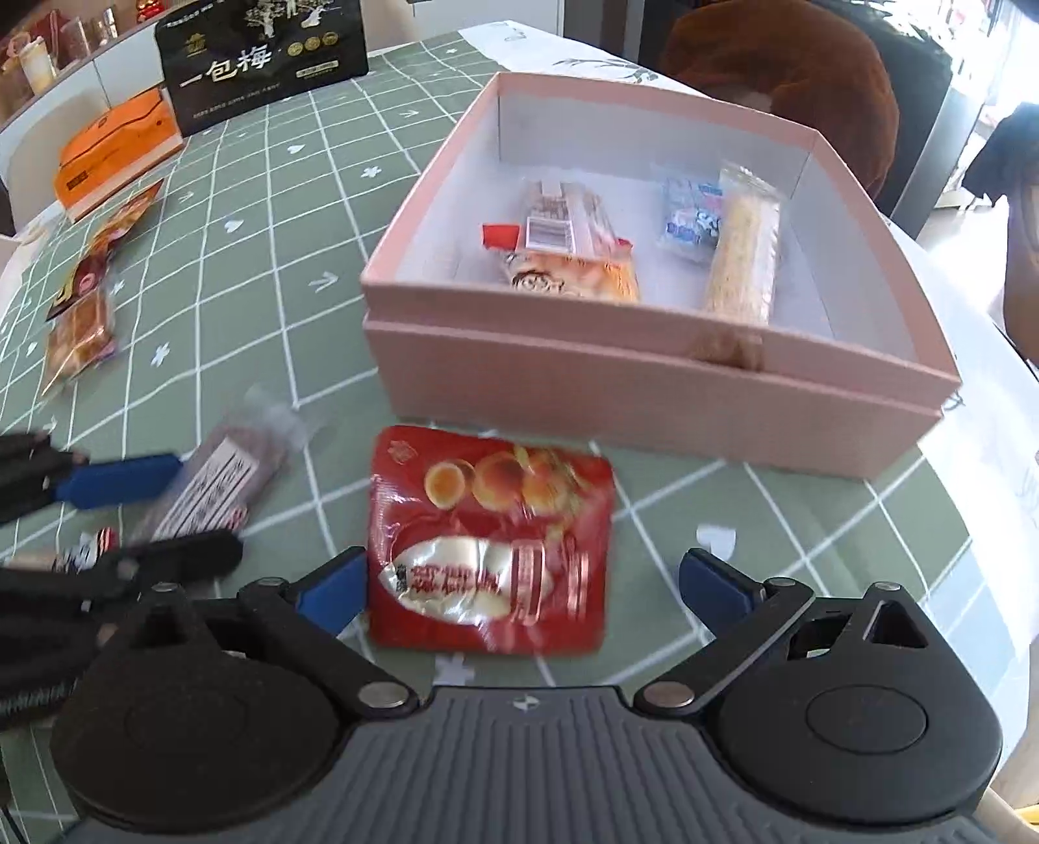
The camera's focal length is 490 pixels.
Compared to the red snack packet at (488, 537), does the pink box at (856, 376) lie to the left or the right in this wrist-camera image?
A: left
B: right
B
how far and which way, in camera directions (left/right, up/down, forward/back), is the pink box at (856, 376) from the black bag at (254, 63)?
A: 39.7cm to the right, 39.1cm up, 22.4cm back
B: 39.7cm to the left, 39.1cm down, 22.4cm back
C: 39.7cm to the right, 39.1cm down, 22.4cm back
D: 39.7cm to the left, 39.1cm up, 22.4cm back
C
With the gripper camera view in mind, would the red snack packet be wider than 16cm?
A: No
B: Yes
A
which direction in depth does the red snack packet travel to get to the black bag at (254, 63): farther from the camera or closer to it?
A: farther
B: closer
A
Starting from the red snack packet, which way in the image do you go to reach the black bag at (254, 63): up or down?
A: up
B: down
A
